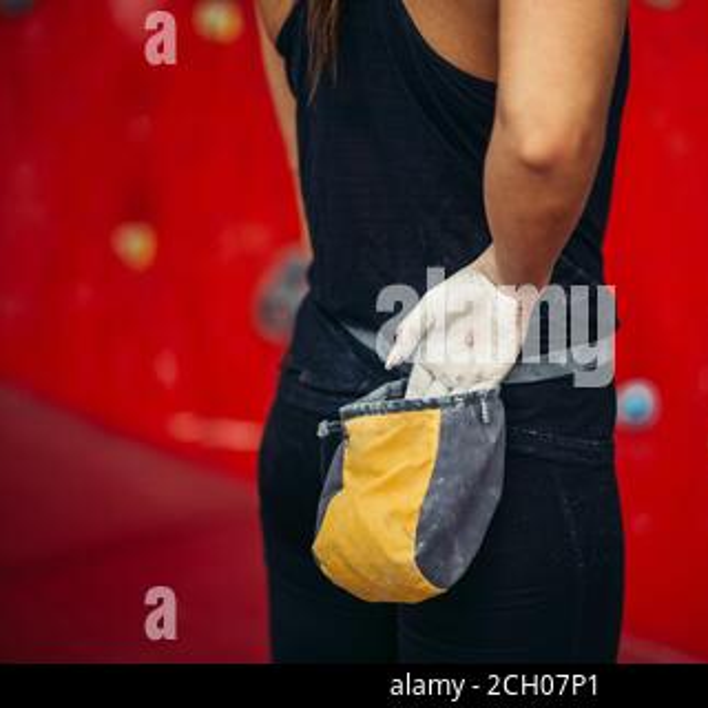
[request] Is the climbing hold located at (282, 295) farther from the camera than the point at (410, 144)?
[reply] Yes.
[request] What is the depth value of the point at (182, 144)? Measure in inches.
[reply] I'd estimate 97.3 inches.
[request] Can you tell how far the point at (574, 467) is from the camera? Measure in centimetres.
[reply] 101.2 centimetres from the camera.
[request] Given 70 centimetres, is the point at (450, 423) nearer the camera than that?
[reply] No.
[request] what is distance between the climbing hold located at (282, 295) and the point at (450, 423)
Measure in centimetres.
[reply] Around 149.3 centimetres.
